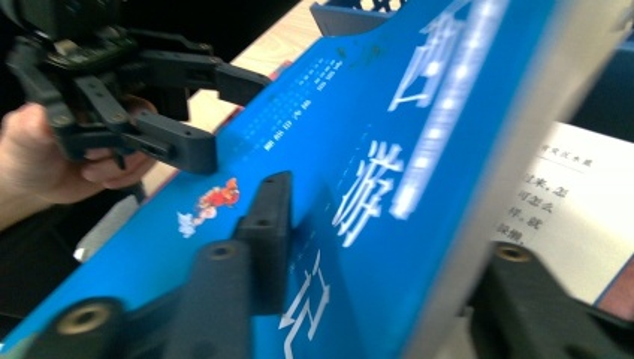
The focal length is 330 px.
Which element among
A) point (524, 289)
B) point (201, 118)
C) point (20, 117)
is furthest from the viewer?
point (201, 118)

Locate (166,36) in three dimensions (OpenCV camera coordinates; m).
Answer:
(-0.099, -0.095, 0.215)

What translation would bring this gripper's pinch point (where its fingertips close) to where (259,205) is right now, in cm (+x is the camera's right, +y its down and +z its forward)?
(-2.4, 0.0, -2.7)

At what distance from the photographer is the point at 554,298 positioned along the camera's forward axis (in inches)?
2.34

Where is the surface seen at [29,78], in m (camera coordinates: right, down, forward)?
(-0.144, -0.050, 0.162)

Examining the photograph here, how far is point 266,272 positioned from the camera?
0.250 ft

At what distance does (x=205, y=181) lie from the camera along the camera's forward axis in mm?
165

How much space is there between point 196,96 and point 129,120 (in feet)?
1.146

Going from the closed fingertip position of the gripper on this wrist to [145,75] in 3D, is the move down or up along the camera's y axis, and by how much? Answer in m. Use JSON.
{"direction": "up", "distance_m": 0.071}

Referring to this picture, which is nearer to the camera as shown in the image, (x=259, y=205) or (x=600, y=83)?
(x=259, y=205)

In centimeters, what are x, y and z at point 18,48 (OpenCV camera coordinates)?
(-15.8, -6.9, 17.2)

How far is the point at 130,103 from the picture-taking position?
0.661 ft

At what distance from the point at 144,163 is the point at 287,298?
0.189 meters

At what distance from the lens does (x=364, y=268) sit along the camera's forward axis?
0.087 metres

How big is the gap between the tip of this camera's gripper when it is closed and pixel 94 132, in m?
0.124

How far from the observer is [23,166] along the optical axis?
0.199m

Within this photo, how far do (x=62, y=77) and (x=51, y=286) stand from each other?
33.7cm

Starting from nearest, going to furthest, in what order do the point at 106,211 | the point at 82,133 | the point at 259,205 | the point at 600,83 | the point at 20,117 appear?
the point at 259,205 → the point at 600,83 → the point at 82,133 → the point at 20,117 → the point at 106,211

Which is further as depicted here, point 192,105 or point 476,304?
point 192,105

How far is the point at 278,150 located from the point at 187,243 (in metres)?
0.059

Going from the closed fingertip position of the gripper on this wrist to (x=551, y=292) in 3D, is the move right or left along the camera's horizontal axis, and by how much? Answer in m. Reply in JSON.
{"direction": "right", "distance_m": 0.035}

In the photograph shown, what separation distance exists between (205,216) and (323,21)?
0.172 meters

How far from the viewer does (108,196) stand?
1.532 meters

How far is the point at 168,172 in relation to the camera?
386 mm

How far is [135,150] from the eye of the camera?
0.538ft

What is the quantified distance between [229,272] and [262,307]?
0.019 metres

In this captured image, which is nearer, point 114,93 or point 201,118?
point 114,93
